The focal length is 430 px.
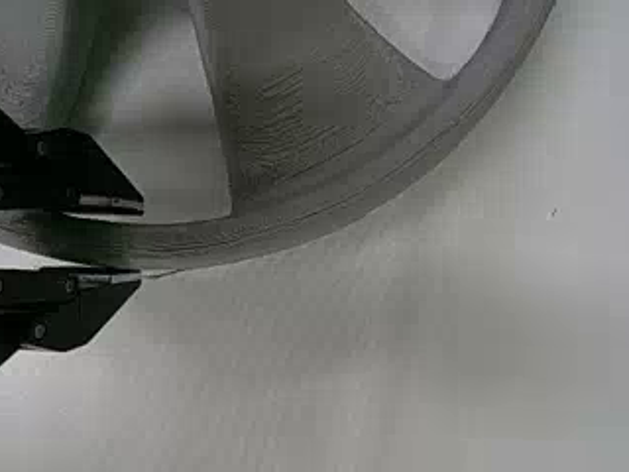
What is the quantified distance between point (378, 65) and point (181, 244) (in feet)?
0.354

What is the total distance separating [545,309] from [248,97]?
0.159m

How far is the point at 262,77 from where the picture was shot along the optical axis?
175 mm

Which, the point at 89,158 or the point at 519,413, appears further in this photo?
the point at 519,413

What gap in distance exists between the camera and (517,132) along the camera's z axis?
0.190 meters

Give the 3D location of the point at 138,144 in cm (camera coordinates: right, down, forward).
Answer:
(-7.3, -3.8, 17.6)

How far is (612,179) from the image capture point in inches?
7.48

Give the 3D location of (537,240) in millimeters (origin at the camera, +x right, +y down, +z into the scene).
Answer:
(100, 2, 189)

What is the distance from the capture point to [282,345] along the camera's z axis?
0.609 feet

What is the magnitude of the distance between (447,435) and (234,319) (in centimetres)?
10.8

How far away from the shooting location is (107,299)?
129mm

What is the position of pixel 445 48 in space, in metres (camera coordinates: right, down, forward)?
(0.056, -0.080, 0.182)

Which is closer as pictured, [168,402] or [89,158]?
[89,158]

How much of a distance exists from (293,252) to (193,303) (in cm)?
4.9

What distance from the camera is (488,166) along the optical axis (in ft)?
0.620

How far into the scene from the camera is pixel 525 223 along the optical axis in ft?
0.621

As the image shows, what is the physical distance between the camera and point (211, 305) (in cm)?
18.4

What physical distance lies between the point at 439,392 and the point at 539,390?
46mm

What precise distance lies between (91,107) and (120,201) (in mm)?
70

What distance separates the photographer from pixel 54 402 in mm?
182

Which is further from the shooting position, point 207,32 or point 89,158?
point 207,32
